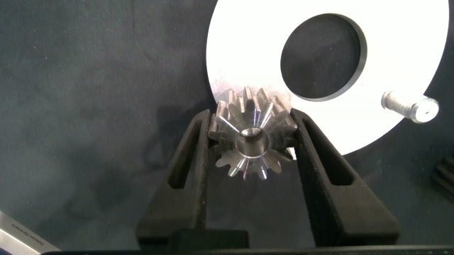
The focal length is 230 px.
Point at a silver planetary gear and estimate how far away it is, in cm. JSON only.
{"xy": [252, 125], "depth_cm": 10.1}
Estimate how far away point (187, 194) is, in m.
0.073
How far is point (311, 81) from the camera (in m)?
0.145
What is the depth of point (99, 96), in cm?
15.2
